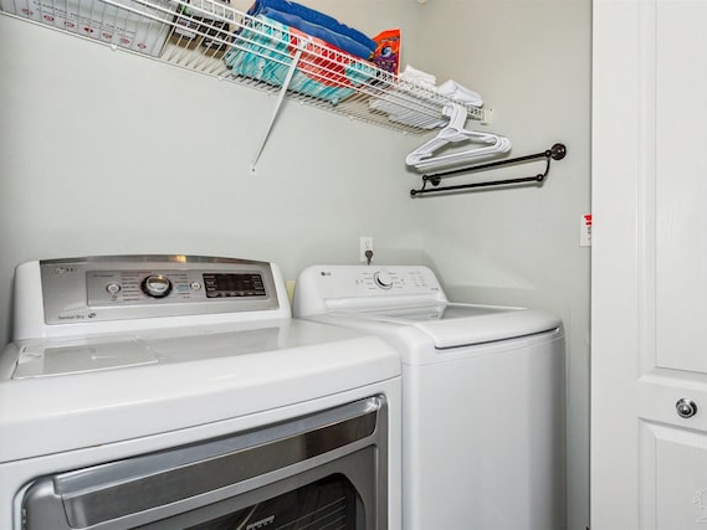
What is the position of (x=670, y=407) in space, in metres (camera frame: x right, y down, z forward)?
(0.77, 0.35, 0.98)

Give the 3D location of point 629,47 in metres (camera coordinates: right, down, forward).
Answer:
(0.71, -0.56, 1.04)

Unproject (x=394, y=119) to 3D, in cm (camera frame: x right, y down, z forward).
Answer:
(19, -65, 185)

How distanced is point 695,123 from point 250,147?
133cm

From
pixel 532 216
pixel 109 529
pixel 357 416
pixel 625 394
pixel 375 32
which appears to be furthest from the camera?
pixel 375 32

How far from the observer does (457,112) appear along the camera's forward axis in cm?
166

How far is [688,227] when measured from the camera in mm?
948

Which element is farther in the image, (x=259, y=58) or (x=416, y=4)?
(x=416, y=4)

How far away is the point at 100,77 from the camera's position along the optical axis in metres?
1.25

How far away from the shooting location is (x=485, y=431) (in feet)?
3.60

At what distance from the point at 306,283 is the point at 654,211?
1060 mm

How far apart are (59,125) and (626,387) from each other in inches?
67.1

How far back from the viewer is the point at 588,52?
1440 mm

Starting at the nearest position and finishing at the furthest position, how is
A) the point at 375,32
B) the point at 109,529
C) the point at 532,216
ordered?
the point at 109,529, the point at 532,216, the point at 375,32

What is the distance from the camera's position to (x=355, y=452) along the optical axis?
0.88 meters

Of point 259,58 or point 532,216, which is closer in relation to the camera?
point 259,58

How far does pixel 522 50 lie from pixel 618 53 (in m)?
0.66

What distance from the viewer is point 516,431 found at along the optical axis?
117 centimetres

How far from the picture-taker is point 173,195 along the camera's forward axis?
1.38 metres

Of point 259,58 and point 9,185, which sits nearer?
point 9,185

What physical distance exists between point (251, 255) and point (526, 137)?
46.1 inches

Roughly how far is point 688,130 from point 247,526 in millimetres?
1290

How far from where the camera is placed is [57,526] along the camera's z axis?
58 cm
